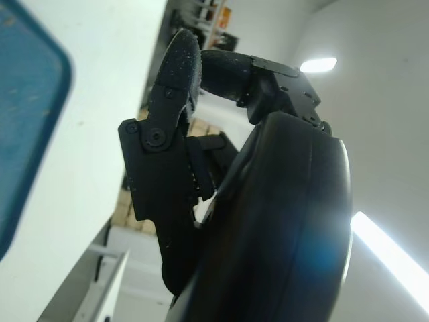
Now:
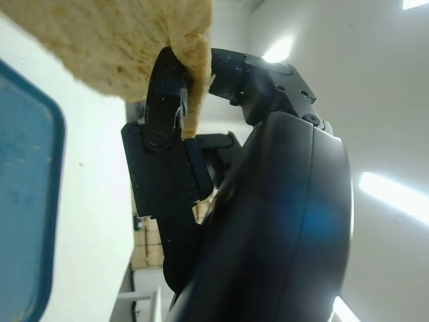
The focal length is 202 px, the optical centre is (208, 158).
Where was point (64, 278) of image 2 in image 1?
[31, 230]
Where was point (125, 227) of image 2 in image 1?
[110, 191]
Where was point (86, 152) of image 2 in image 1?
[90, 111]
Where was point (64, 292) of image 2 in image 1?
[27, 242]
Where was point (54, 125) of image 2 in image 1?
[61, 77]
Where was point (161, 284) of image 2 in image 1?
[131, 247]
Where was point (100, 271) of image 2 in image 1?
[71, 228]
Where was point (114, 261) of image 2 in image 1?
[90, 221]
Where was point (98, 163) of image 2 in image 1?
[100, 124]
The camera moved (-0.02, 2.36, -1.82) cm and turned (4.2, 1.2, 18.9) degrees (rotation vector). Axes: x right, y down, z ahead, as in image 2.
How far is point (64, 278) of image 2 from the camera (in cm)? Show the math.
In image 1: (31, 230)
Lens distortion: small
Without the rotation = (31, 230) rotated by (-4.2, -1.2, -18.9) degrees = (54, 307)
Parallax in y = 307 - 278 = 29 px
Pixels from centre = 307 - 158 = 149 px
Depth = (focal length * move down - pixels from centre * move ahead) / parallax = (202 * 2.36 - 149 * (-1.82)) / 29 = (476.72 - (-271.18)) / 29 = 747.9 / 29 = 25.8 cm
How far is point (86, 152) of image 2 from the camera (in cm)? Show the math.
In image 1: (90, 111)
Lens distortion: small
Without the rotation = (90, 111) rotated by (-4.2, -1.2, -18.9) degrees = (79, 167)
Parallax in y = 167 - 152 = 15 px
Pixels from centre = 167 - 158 = 9 px
Depth = (focal length * move down - pixels from centre * move ahead) / parallax = (202 * 2.36 - 9 * (-1.82)) / 15 = (476.72 - (-16.38)) / 15 = 493.1 / 15 = 32.9 cm
